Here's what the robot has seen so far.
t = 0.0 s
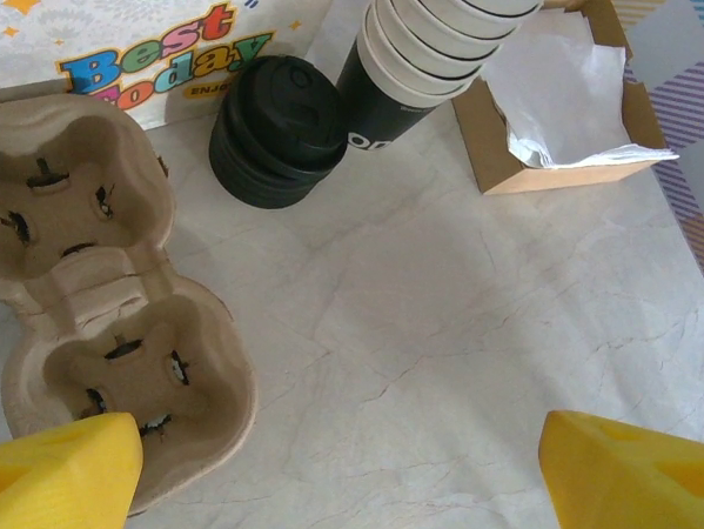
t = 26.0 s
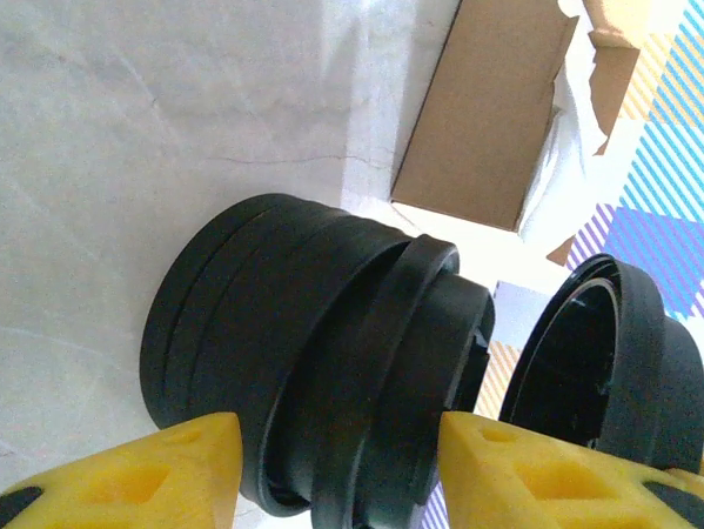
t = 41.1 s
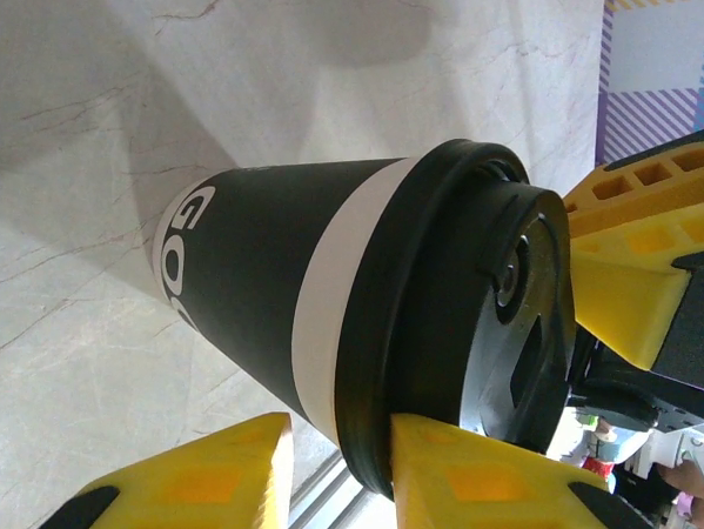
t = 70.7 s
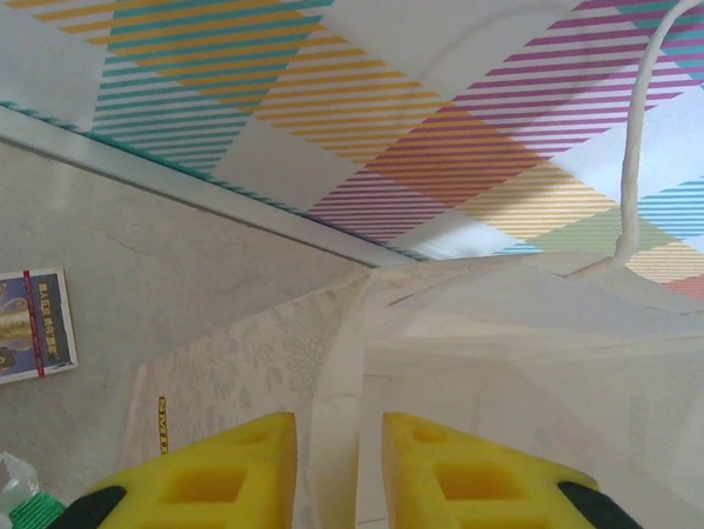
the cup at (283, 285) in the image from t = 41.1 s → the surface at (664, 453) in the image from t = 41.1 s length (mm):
1333
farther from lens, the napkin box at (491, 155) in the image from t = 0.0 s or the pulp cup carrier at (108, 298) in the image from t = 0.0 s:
napkin box
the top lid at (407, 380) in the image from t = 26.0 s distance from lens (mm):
99
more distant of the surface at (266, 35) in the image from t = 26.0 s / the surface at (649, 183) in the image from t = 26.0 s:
surface at (649, 183) in the image from t = 26.0 s
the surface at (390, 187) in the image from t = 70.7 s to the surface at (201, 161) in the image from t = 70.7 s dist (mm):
146
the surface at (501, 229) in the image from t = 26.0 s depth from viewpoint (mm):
190
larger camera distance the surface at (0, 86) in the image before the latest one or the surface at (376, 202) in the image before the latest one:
surface at (0, 86) in the image before the latest one
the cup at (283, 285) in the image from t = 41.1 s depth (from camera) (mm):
104
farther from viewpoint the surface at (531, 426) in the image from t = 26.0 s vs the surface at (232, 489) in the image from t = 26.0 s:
surface at (531, 426) in the image from t = 26.0 s
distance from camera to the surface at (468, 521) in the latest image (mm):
58
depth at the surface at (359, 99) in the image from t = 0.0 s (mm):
335
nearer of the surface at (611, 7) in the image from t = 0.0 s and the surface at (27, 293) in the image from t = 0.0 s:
surface at (27, 293) in the image from t = 0.0 s
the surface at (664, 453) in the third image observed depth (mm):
1110
